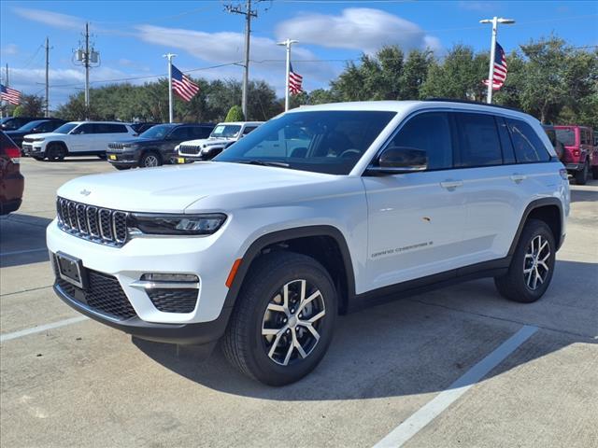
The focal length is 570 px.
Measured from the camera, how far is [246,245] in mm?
3209

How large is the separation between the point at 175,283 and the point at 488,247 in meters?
2.98

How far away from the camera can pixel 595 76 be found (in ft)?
116

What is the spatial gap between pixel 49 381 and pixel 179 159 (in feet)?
49.4

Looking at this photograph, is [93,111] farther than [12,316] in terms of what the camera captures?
Yes

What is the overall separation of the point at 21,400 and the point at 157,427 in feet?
3.07

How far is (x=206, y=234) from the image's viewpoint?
123 inches

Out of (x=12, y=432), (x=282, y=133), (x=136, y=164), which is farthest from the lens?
(x=136, y=164)

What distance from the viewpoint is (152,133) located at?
21.0m

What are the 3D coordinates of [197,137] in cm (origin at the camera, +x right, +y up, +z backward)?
(-391, 333, -2180)

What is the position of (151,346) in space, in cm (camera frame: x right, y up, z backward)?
(-110, -92, -423)

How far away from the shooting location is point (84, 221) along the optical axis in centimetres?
359

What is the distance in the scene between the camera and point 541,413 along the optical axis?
11.0 ft

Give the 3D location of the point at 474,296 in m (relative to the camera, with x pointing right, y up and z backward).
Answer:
(1.79, -0.74, -5.77)

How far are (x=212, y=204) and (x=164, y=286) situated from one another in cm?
52

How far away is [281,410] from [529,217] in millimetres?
3444

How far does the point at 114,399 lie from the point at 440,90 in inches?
1527

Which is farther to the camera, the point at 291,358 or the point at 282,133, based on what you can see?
the point at 282,133

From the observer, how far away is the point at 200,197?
3.17 metres

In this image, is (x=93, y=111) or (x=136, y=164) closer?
(x=136, y=164)

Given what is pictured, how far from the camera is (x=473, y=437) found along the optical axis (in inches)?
122

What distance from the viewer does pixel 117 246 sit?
327 centimetres

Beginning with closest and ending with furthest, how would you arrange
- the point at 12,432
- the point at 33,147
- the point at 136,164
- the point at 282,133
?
the point at 12,432
the point at 282,133
the point at 136,164
the point at 33,147
